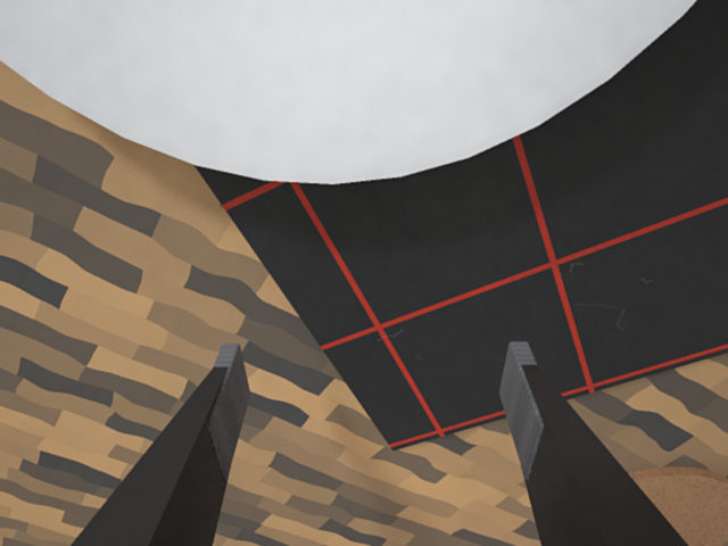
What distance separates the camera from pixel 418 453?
195 millimetres

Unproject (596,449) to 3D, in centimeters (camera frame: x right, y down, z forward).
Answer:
(4.5, 3.4, 8.9)

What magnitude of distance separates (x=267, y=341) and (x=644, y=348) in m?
0.13

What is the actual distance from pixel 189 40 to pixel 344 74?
0.03 meters

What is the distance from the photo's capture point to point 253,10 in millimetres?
99

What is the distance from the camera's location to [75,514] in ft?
0.72

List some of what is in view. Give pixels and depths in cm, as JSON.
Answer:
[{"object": "coaster", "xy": [689, 502], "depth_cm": 20.7}]

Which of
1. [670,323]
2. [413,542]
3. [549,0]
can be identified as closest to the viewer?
[549,0]

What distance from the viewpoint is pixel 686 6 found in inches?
3.55

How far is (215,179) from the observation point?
127mm

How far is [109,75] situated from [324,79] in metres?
0.05

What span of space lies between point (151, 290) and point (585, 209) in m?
0.13

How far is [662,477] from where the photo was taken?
197 mm

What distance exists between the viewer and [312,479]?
205mm

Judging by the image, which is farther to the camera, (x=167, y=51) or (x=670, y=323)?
(x=670, y=323)

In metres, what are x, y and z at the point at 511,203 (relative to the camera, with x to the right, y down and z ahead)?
(0.041, -0.020, 0.131)

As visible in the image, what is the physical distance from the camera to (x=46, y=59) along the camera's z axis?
0.10 m

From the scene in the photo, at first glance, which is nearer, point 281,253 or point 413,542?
point 281,253
